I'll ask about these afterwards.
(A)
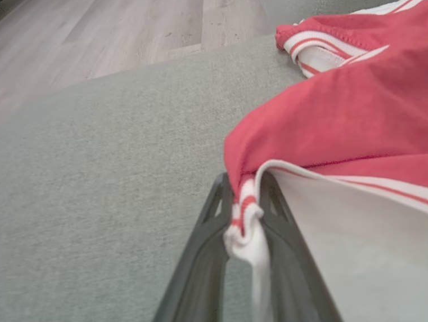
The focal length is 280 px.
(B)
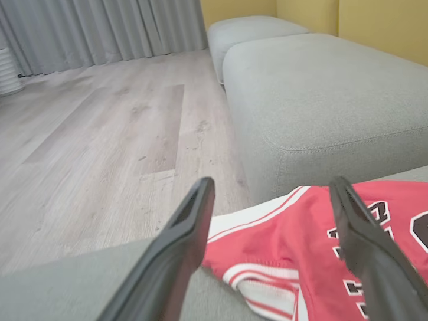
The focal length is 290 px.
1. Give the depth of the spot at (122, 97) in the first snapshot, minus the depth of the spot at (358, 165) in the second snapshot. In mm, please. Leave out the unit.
-235
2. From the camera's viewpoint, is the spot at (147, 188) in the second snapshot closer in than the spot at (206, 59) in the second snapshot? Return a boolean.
true
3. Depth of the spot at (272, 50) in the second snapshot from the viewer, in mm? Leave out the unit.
1072
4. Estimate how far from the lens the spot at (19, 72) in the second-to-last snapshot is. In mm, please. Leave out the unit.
1323
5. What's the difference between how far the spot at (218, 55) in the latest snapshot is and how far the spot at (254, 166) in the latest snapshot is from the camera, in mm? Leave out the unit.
1149
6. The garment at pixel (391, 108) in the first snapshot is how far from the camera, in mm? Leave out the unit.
123
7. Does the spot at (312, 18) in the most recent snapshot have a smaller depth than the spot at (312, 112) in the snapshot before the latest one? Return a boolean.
false
